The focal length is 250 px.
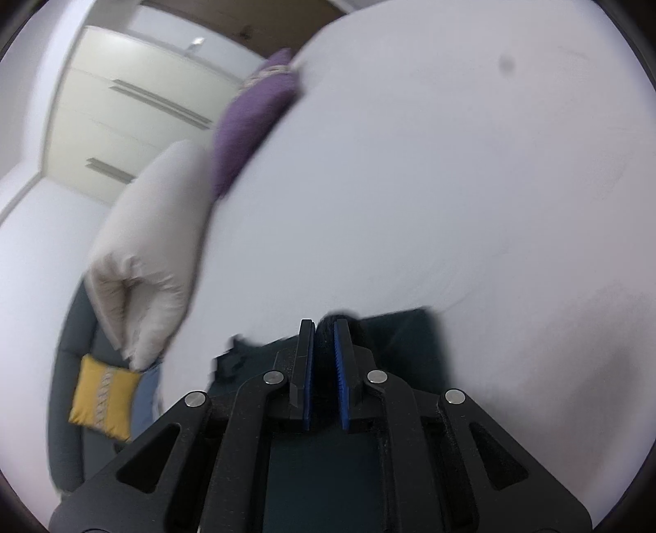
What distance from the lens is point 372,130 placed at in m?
0.22

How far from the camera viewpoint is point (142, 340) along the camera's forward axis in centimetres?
68.7

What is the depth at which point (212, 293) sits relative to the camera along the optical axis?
1.549 feet

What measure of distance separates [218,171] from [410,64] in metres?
0.52

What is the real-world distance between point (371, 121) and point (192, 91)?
6.366ft

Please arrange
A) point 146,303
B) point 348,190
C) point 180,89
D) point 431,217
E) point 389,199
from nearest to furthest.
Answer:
1. point 431,217
2. point 389,199
3. point 348,190
4. point 146,303
5. point 180,89

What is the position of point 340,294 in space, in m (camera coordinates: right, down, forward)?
(0.015, 0.023, 0.195)

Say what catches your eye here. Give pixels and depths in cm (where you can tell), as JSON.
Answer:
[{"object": "pillow", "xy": [151, 245], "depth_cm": 53.0}, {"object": "grey sofa", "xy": [70, 369]}, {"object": "yellow cushion", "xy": [103, 402]}]

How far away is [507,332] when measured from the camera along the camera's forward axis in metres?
0.09

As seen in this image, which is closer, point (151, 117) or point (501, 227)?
point (501, 227)

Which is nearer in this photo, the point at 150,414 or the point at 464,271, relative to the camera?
the point at 464,271

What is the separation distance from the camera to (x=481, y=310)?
10.6cm

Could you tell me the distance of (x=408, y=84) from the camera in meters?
0.20

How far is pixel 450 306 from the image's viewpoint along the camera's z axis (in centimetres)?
12.2

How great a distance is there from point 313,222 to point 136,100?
2.13 meters

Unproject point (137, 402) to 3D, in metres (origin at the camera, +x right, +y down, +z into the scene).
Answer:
(-0.876, 0.659, 0.837)

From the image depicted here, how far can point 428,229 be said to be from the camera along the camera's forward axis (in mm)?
147

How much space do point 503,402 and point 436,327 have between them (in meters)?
0.06
